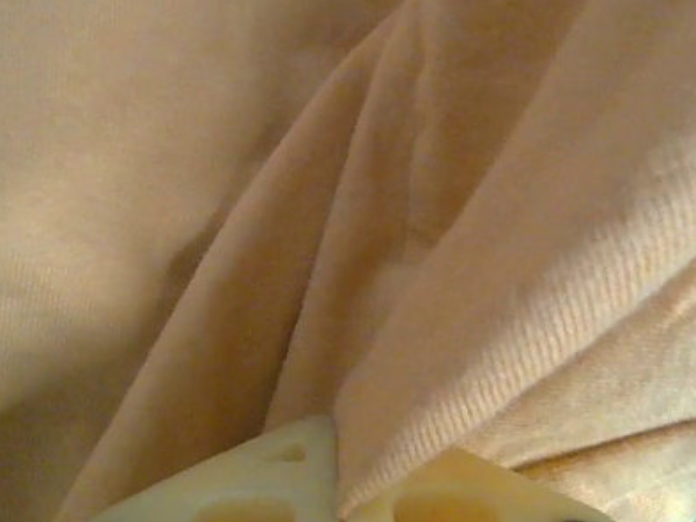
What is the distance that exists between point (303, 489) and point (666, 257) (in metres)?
0.047

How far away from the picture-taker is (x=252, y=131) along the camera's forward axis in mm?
112

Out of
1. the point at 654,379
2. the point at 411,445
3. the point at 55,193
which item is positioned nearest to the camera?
the point at 411,445

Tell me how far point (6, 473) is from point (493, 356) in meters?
0.078

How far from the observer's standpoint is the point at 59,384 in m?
0.105

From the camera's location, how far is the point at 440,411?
0.076 m

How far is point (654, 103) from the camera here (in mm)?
77

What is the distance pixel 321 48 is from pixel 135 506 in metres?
0.078

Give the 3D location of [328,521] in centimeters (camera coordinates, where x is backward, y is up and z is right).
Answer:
(-6.8, -2.5, -0.2)

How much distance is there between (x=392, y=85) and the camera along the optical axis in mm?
109

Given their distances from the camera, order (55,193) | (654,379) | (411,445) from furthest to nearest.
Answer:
1. (654,379)
2. (55,193)
3. (411,445)

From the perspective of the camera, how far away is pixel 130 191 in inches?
4.11

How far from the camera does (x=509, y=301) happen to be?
0.253ft

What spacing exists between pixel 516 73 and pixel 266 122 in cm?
4.1

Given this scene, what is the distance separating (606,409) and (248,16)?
0.088 m

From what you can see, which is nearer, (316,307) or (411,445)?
(411,445)

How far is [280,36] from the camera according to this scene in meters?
0.114

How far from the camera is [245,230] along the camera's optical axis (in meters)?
0.106

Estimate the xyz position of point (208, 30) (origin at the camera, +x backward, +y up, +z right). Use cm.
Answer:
(-10.8, 3.7, -2.3)

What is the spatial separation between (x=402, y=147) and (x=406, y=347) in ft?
0.125

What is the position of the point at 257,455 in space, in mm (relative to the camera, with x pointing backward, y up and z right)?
(-81, -22, -10)

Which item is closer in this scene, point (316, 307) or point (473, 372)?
point (473, 372)

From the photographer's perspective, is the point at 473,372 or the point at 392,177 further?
the point at 392,177
